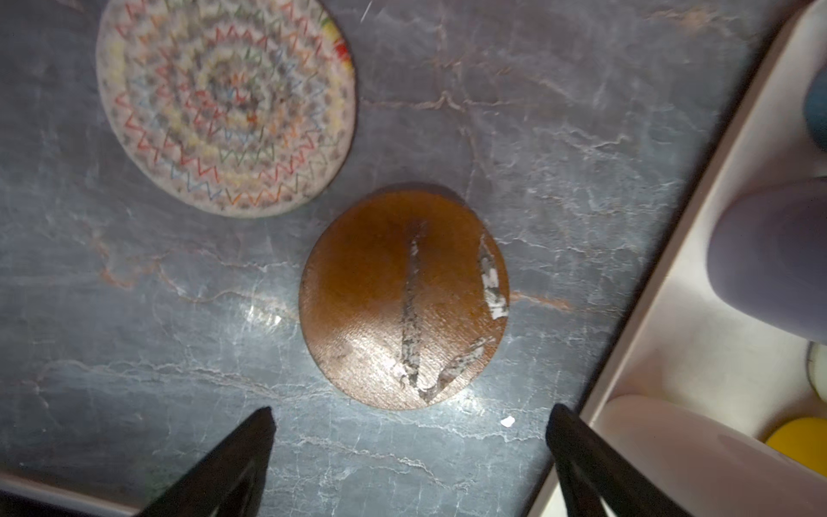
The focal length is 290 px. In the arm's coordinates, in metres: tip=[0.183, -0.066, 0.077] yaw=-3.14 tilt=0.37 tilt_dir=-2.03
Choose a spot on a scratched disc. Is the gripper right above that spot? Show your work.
Scratched disc: at (380, 287)
Going straight down, the gripper lands at: (391, 342)
Offset right in the picture: about -0.005 m
Offset up in the picture: about 0.029 m
Picture right, in the arm's axes = (cos(yaw), sin(yaw)) = (cos(-3.14), sin(-3.14)) = (-1.000, -0.002)
Picture up, in the arm's axes = (-sin(yaw), cos(yaw)) = (0.002, -1.000)
Move = offset right * picture right + offset up * picture up = -0.005 * (-1.000, -0.002) + 0.029 * (0.002, -1.000) = (0.005, -0.029) m
Target = tip + move = (0.183, -0.066) + (0.005, -0.029) = (0.188, -0.095) m
Length of the move = sqrt(0.005^2 + (-0.029)^2) = 0.029 m
Lined up (within 0.02 m)? 0.029 >= 0.02, so no
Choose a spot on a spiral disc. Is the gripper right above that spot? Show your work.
Spiral disc: at (224, 102)
Going straight down, the gripper lands at: (391, 342)
Offset right in the picture: about -0.073 m
Offset up in the picture: about 0.110 m
Picture right, in the arm's axes = (cos(yaw), sin(yaw)) = (cos(-3.14), sin(-3.14)) = (-1.000, -0.002)
Picture up, in the arm's axes = (-sin(yaw), cos(yaw)) = (0.002, -1.000)
Move = offset right * picture right + offset up * picture up = -0.073 * (-1.000, -0.002) + 0.110 * (0.002, -1.000) = (0.073, -0.110) m
Target = tip + move = (0.183, -0.066) + (0.073, -0.110) = (0.256, -0.176) m
Length of the move = sqrt(0.073^2 + (-0.110)^2) = 0.132 m
Lined up (within 0.02 m)? 0.132 >= 0.02, so no
